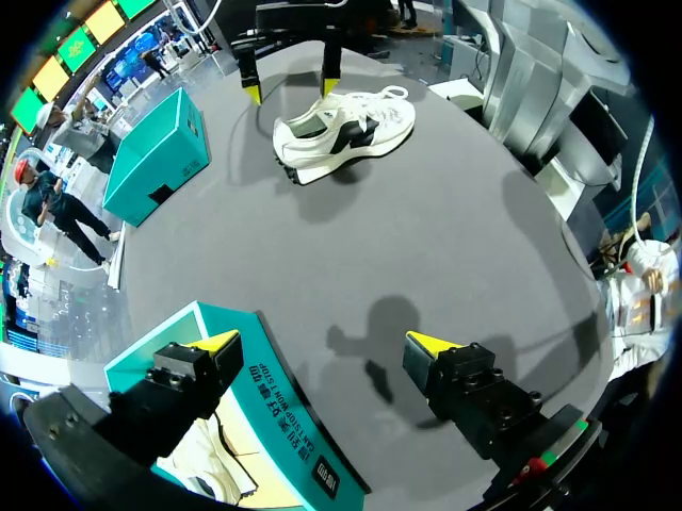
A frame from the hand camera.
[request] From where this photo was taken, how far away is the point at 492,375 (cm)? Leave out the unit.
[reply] 6.1
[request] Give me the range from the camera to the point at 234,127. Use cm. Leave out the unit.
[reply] 50.7
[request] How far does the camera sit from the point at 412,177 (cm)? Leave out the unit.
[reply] 36.7
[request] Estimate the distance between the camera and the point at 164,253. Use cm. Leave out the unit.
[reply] 40.8
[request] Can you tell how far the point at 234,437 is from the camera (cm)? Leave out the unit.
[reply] 26.2
